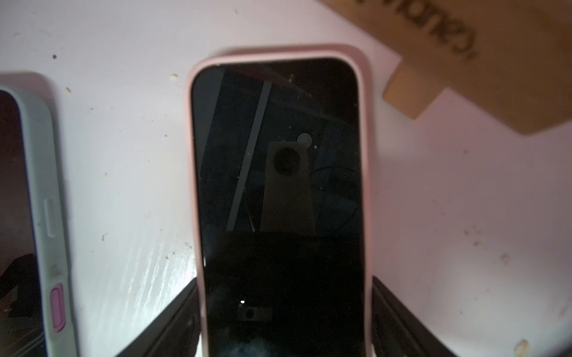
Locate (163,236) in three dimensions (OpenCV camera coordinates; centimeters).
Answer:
(-5.9, 2.8, 9.9)

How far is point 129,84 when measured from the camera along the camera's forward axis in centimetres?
9.4

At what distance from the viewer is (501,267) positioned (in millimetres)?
96

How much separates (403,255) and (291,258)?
0.056 meters

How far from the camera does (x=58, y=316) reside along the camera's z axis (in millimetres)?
98

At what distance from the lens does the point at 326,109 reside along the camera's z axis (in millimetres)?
83

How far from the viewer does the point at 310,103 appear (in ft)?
0.270

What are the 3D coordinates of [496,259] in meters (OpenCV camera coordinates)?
(0.102, 0.037, 0.096)

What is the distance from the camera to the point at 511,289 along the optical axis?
0.096 meters

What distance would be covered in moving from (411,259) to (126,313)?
14.5cm

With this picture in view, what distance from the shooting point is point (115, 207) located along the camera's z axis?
0.323ft

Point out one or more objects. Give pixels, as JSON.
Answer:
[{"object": "pink-cased phone", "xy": [278, 155]}]

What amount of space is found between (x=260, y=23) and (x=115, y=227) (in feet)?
0.375

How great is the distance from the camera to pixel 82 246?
101 millimetres

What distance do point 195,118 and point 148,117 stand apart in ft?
0.092
